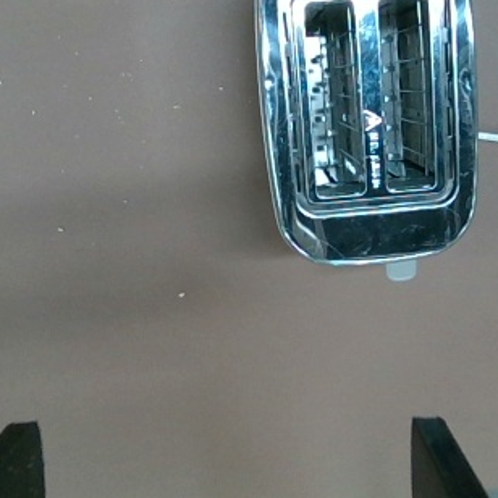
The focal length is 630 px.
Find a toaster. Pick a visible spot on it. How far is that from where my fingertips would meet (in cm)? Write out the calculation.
Where the fingertips would meet: at (228, 430), depth ≈ 16.4 cm
Toaster: at (371, 86), depth ≈ 44.7 cm
Forward = object depth − fingertip depth = 44.7 − 16.4 = 28.3 cm
Right of the fingertips ≈ 8.3 cm
Down from the fingertips ≈ -14.3 cm
Distance = √(forward² + right² + down²) = √(28.3² + 8.3² + (-14.3)²) = 32.8 cm
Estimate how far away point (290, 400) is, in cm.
67.7
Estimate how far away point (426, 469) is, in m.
0.138
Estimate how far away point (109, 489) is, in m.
0.695
